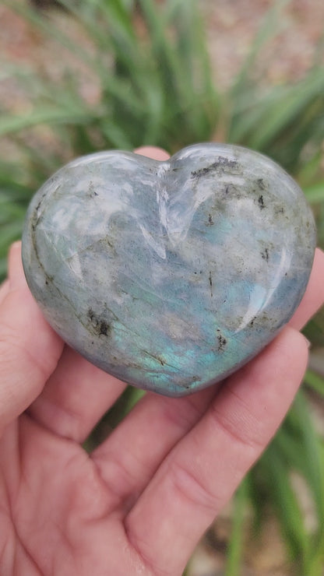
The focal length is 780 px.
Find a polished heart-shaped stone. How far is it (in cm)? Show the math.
Pixel: (170, 261)
Edges: (25, 270), (312, 251)
Size in pixels = √((312 - 25)² + (270 - 251)²) = 288 px
Actual size ≈ 7.4 cm
Depth = focal length · actual size / size in pixels = 780 · 7.4 / 288 = 20.0 cm
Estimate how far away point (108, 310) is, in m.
0.201
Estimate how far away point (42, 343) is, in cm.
21.6
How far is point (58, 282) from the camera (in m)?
0.202
